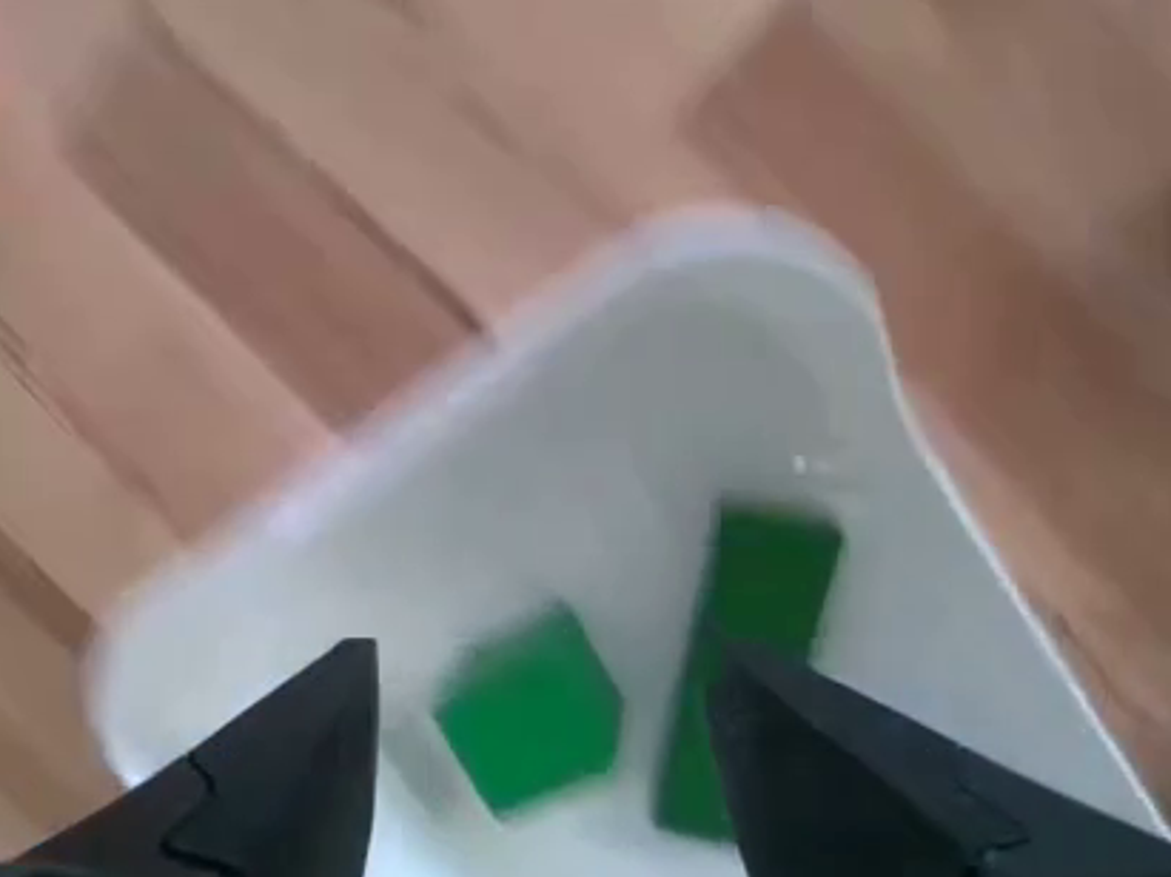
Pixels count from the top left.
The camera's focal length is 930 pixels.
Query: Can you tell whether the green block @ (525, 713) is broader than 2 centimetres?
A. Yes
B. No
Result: A
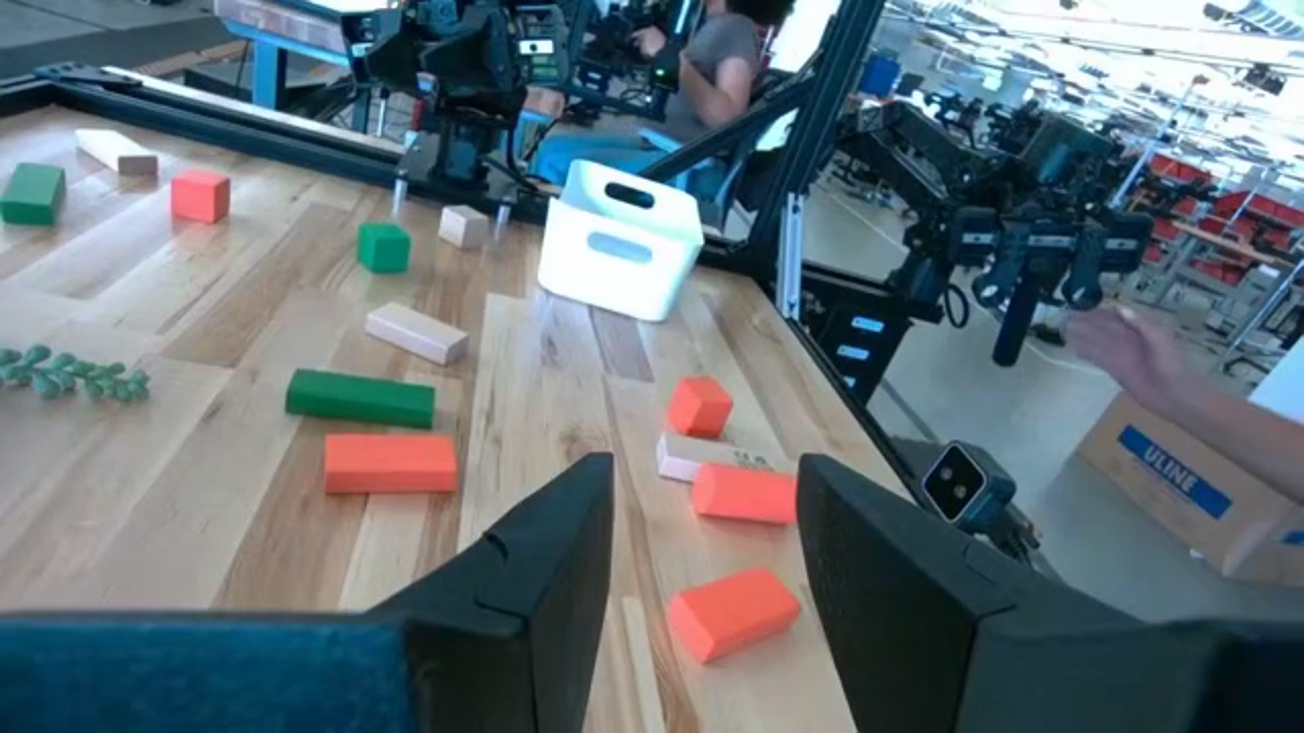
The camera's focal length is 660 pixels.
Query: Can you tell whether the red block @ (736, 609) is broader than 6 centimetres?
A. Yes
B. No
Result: B
